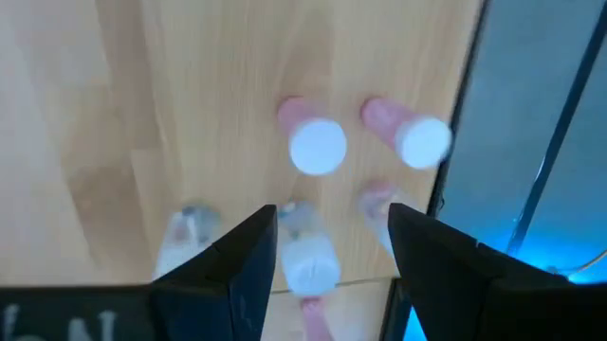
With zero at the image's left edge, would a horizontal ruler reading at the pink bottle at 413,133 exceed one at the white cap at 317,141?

yes

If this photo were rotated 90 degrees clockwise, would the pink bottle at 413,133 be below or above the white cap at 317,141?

below

